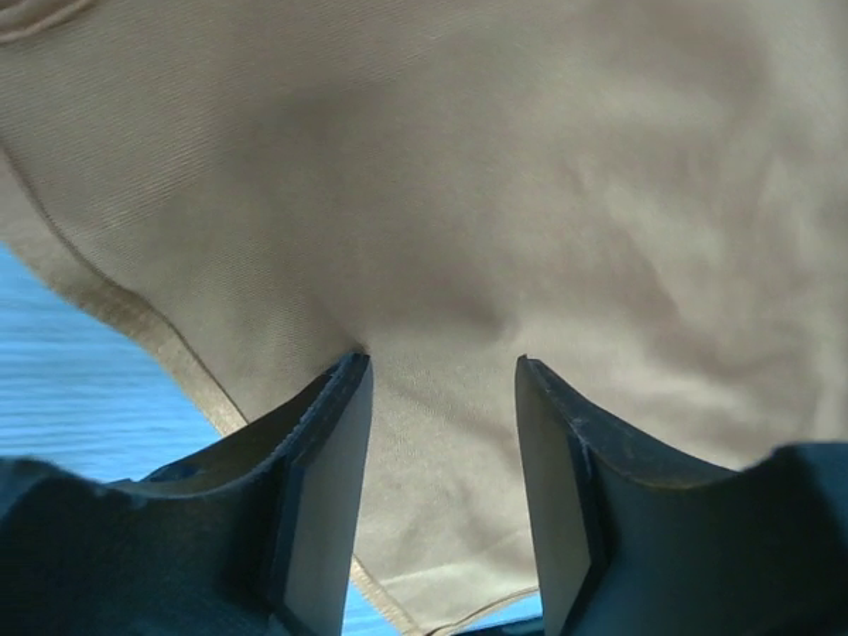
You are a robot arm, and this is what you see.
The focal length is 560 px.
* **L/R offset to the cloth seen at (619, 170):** 1.9 in right.
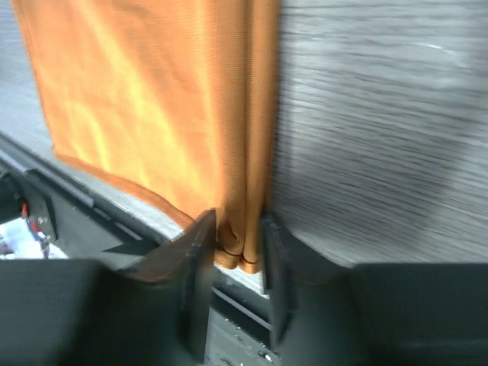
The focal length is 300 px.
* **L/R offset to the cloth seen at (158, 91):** 1.8 in left.
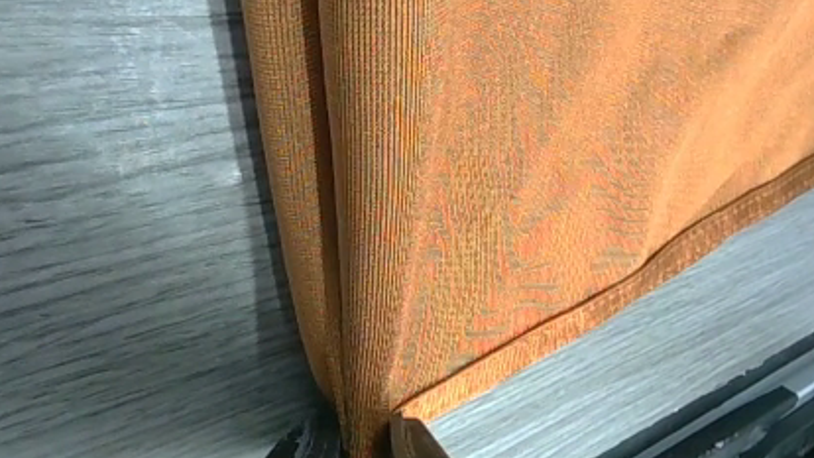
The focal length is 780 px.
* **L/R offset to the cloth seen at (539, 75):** 1.3 in right.
